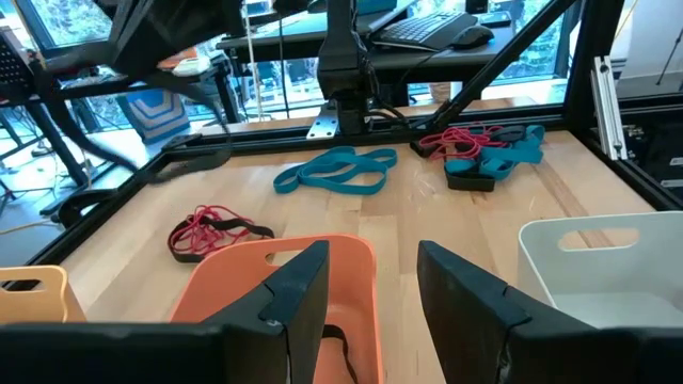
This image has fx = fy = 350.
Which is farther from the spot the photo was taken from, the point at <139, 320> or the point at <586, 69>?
The point at <586, 69>.
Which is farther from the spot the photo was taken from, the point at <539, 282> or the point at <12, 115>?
The point at <12, 115>.
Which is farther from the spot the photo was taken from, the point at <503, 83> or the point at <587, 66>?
The point at <503, 83>.
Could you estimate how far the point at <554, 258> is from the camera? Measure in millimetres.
276 mm.
